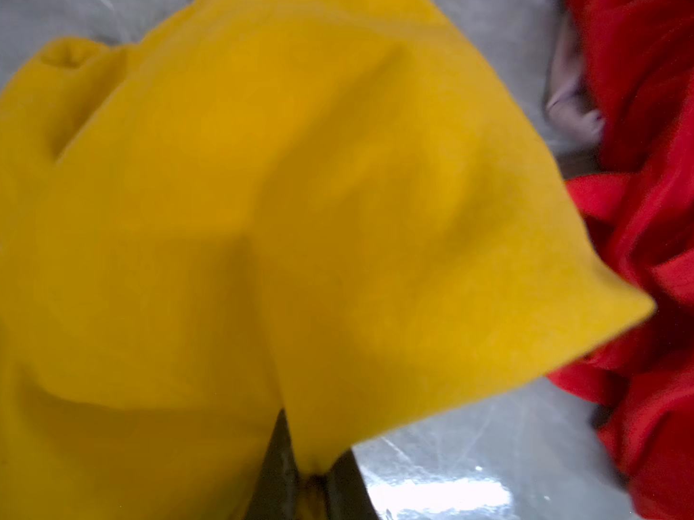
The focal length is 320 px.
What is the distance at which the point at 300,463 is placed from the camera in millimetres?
76

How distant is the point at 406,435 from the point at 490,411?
49mm

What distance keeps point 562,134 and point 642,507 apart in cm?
18.9

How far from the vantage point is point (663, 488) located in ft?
0.560

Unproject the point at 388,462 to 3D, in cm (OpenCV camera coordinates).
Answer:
(2.0, 10.0, 17.8)

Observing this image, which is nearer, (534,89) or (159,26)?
(159,26)

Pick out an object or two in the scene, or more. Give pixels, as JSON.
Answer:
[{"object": "red cloth", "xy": [693, 213]}]

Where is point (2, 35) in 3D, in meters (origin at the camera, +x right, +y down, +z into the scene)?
(-0.204, -0.124, 0.160)

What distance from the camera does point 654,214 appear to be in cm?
16.8

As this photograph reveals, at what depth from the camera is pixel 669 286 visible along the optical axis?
166 mm

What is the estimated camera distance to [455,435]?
0.186 metres

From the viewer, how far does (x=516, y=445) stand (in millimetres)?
192

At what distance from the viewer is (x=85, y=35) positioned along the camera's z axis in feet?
0.553

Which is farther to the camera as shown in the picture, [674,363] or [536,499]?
[536,499]

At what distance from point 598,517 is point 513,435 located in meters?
0.059

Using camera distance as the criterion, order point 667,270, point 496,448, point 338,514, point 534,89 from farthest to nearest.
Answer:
point 534,89
point 496,448
point 667,270
point 338,514

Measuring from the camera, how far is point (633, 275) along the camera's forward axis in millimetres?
175

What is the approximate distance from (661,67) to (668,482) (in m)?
0.186
